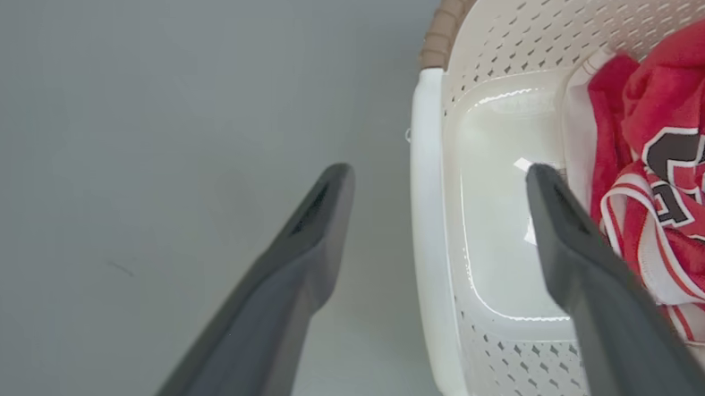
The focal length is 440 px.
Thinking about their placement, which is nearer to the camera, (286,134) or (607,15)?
(607,15)

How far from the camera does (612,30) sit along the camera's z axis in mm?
214

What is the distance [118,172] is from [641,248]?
34.3 centimetres

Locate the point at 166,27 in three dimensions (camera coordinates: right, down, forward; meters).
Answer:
(-0.129, -0.120, 0.317)

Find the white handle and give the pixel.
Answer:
(427, 240)

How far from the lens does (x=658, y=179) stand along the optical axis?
0.672 ft

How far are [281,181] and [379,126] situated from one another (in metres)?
0.079

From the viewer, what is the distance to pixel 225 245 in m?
0.323

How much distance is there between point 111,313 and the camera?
1.081 feet

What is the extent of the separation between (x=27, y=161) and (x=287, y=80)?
0.182 metres

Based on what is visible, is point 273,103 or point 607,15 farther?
point 273,103

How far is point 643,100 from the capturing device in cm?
19.8

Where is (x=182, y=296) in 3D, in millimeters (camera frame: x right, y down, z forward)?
(-114, 66, 325)

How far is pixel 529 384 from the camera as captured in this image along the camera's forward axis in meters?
0.229

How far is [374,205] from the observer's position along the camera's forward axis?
29.5 centimetres

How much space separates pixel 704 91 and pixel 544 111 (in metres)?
0.098

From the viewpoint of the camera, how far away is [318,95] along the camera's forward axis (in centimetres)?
31.4
